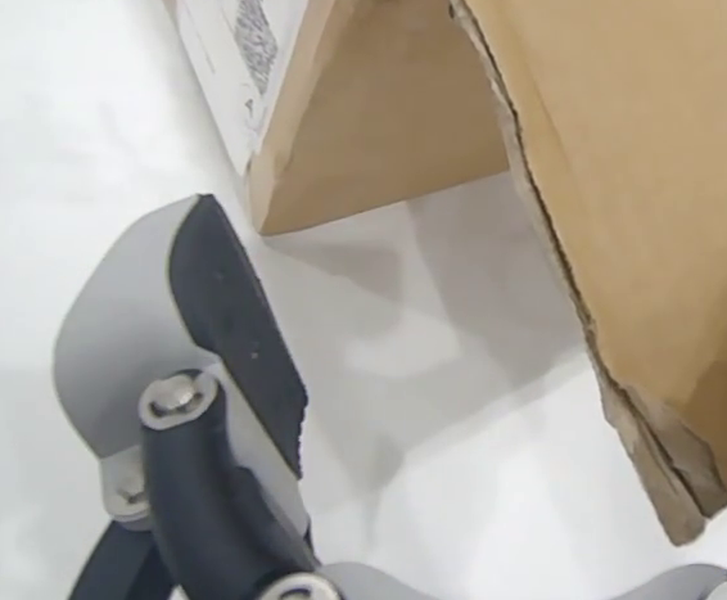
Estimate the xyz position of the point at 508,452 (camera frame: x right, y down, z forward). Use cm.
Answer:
(5.9, 6.3, 25.4)

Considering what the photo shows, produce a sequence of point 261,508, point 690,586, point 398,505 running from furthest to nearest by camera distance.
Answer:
point 398,505
point 261,508
point 690,586

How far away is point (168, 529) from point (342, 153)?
14.4 cm

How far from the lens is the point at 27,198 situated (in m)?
0.23

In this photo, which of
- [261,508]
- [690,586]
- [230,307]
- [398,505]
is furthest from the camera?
[398,505]

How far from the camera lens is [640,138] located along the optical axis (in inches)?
4.39

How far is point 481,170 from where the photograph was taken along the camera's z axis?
276 mm

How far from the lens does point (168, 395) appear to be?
9.0cm

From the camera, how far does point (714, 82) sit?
0.12m

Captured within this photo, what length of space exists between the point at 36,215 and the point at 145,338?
16.5 cm

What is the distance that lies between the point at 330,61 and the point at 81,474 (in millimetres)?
147

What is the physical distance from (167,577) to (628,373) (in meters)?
0.08

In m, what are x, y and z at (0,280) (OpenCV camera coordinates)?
(-0.114, -0.007, 0.226)

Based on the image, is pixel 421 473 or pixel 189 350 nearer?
pixel 189 350

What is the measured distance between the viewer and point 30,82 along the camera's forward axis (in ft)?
0.81

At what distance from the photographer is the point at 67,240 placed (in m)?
0.23

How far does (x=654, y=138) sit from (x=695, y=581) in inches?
3.33

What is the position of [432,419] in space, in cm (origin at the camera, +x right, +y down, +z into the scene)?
(2.7, 4.7, 25.0)

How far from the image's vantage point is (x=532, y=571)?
0.24m

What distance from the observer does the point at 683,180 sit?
0.371 feet

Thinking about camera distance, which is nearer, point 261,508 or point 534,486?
point 261,508

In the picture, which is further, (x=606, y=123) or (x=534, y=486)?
(x=534, y=486)

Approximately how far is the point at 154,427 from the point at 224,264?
34mm
